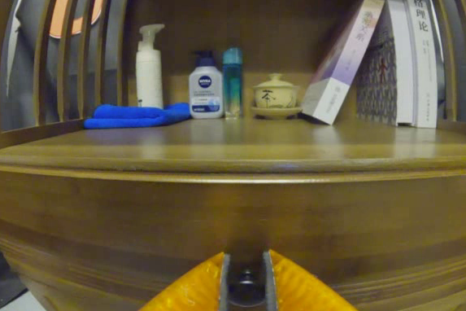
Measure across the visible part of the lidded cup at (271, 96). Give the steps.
Real size ≈ 7.2 cm
Edge pixels: (253, 96), (298, 96)
Apparent size = 298 − 253 = 45 px
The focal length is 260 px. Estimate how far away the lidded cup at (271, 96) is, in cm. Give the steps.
Distance from the camera = focal length × real size / apparent size = 260 × 7.2 / 45 = 41.6 cm
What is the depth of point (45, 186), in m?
0.144
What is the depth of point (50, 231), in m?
0.155
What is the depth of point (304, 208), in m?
0.139
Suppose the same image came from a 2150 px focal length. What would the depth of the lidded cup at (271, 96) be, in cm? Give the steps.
Distance from the camera = focal length × real size / apparent size = 2150 × 7.2 / 45 = 344.0 cm
